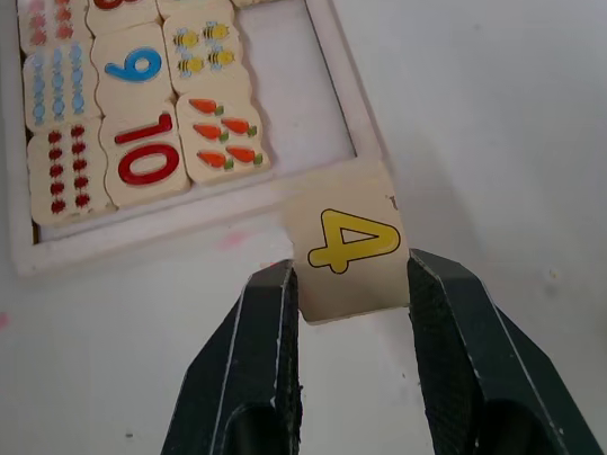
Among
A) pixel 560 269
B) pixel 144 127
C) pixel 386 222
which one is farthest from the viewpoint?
pixel 144 127

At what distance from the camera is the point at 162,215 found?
14.8cm

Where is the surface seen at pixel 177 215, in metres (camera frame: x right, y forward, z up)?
(-0.042, 0.148, 0.004)

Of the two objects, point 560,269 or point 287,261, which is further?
point 560,269

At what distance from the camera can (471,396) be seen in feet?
0.200

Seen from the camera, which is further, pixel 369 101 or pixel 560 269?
pixel 369 101

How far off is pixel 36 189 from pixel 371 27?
13.3cm

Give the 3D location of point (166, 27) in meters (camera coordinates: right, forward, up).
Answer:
(-0.052, 0.169, 0.076)

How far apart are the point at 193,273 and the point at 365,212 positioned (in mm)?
68

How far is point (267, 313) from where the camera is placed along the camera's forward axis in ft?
0.247

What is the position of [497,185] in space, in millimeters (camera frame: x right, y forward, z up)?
(63, 144, 14)

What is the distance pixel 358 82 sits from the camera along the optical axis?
159mm

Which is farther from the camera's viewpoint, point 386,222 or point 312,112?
point 312,112

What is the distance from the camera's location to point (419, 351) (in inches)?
3.59

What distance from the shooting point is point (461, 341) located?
6.5 cm

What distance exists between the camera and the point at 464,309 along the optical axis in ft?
0.231

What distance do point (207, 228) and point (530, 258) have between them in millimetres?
104

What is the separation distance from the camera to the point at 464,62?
159mm

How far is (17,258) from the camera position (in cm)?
14.9

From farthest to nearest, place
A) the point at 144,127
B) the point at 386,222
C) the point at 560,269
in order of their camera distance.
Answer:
the point at 144,127 > the point at 560,269 > the point at 386,222

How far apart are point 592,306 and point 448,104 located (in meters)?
0.080

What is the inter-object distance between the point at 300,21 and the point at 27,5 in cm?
11.1

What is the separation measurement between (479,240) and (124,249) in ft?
0.380
